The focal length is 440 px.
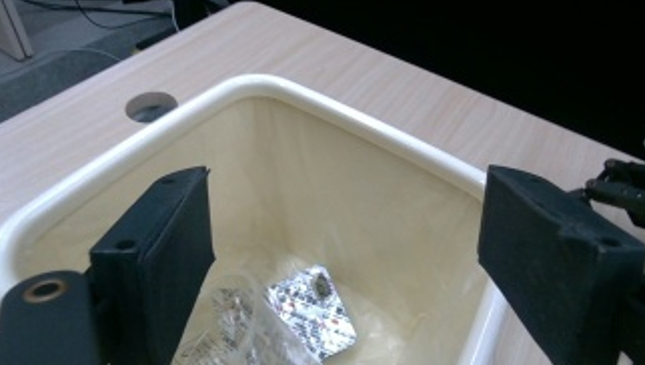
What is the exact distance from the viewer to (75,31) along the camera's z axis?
1660 mm

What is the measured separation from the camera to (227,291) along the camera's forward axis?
0.289 metres

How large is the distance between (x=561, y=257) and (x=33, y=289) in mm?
84

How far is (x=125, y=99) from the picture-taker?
431 mm

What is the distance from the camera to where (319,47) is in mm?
535

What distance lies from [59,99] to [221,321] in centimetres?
29.8

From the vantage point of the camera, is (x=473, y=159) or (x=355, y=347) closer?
(x=355, y=347)

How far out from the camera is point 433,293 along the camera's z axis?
9.94 inches

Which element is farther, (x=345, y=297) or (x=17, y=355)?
(x=345, y=297)

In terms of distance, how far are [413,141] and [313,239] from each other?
11.6 cm

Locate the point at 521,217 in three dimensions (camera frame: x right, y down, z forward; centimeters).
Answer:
(3.9, 0.7, 8.6)

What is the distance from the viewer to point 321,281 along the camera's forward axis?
0.967ft

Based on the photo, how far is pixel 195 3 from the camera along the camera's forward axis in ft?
4.979

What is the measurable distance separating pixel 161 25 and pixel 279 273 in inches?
68.12

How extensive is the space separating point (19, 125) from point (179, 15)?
4.254 ft

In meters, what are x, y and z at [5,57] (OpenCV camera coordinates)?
(-1.138, -0.448, 1.511)

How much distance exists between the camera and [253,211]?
0.294 m

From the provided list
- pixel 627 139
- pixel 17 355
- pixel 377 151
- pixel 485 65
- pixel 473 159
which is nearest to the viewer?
pixel 17 355

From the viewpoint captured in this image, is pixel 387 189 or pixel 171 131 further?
pixel 387 189

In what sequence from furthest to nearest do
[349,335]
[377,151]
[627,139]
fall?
[627,139]
[349,335]
[377,151]

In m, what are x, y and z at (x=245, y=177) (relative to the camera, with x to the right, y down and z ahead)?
(-0.047, -0.003, 0.268)

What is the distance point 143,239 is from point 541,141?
0.466m

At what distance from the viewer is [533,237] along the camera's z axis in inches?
3.26
